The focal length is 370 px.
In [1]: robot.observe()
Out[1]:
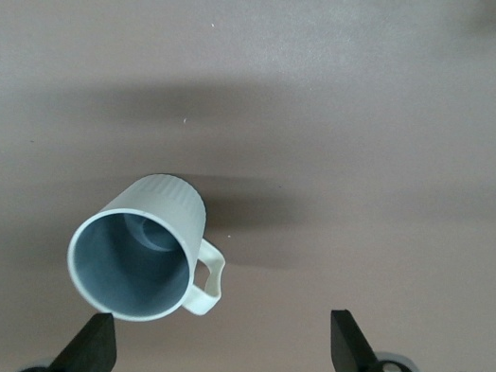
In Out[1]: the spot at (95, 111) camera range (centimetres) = 30.9
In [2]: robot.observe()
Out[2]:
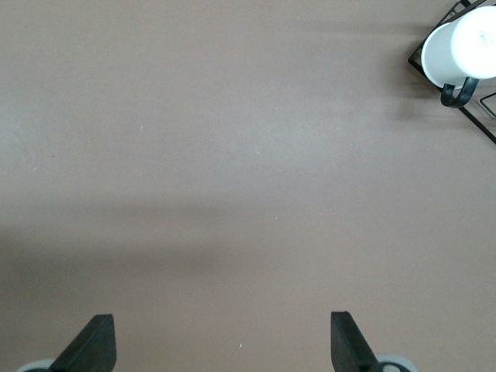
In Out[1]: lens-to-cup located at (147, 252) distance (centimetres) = 33.4
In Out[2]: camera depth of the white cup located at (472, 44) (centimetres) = 45.4
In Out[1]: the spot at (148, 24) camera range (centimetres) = 28.7
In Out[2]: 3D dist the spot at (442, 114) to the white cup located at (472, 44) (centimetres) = 16.6
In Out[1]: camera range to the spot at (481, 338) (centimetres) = 36.8
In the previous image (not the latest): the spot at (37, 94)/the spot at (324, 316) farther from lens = spot at (324, 316)
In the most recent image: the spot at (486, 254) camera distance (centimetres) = 62.2
